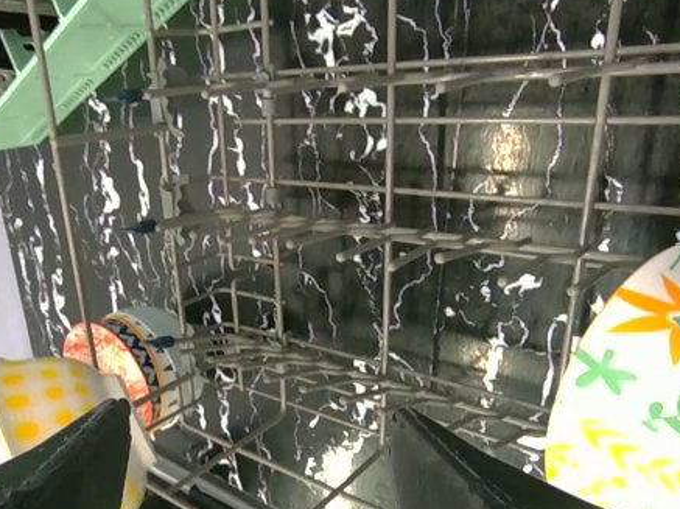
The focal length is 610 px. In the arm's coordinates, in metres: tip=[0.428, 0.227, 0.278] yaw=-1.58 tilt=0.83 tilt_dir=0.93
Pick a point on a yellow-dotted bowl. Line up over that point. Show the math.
Yellow-dotted bowl: at (39, 396)
Going straight down, the gripper lands at: (578, 218)
Gap right in the picture ≈ -0.174 m
Gap up in the picture ≈ -0.075 m
Picture right, in the arm's axes = (cos(yaw), sin(yaw)) = (cos(-1.58), sin(-1.58)) = (-0.009, -1.000)
Picture up, in the arm's axes = (-sin(yaw), cos(yaw)) = (1.000, -0.009)
Move = gap right · picture right + gap up · picture up = -0.174 · (-0.009, -1.000) + (-0.075) · (1.000, -0.009) = (-0.073, 0.175) m
New position = tip + move = (0.428, 0.227) + (-0.073, 0.175) = (0.355, 0.402) m
Length of the move = √((-0.073)² + 0.175²) = 0.190 m
Lined up before moving (within 0.02 m)? 0.190 ≥ 0.02, so no
